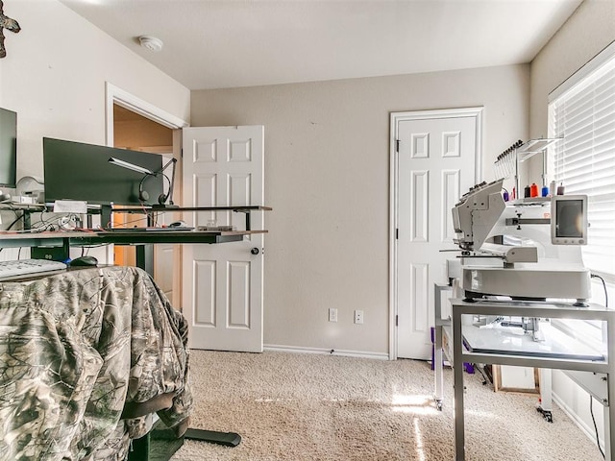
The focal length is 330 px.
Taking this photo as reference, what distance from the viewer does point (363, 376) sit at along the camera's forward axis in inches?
100

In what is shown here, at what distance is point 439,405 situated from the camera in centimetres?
206

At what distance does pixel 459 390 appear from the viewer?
1332mm

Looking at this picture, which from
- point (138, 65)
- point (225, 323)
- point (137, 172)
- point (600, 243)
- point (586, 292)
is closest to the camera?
point (586, 292)

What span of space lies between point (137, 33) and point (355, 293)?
8.47 feet

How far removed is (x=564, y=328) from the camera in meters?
2.07

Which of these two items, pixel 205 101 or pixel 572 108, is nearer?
pixel 572 108

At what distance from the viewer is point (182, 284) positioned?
3219mm

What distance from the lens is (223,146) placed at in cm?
309

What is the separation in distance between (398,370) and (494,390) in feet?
2.21

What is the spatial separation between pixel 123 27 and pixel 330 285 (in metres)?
2.48

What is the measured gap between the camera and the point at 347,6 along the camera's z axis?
1.98 metres

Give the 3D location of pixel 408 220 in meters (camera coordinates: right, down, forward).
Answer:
(0.88, -0.09, 2.87)

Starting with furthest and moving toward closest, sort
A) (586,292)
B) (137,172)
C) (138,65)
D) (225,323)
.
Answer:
(225,323) → (138,65) → (137,172) → (586,292)

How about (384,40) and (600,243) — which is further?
(384,40)

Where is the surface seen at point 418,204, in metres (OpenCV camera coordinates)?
(0.95, -0.23, 2.85)

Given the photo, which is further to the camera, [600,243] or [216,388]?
[216,388]

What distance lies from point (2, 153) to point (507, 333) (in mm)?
2511

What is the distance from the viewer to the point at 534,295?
1.31 metres

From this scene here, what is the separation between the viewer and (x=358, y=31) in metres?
2.24

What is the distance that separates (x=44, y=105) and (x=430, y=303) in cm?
302

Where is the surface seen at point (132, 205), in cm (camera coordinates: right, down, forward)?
(-114, -17, 216)

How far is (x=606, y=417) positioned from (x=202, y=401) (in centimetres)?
207
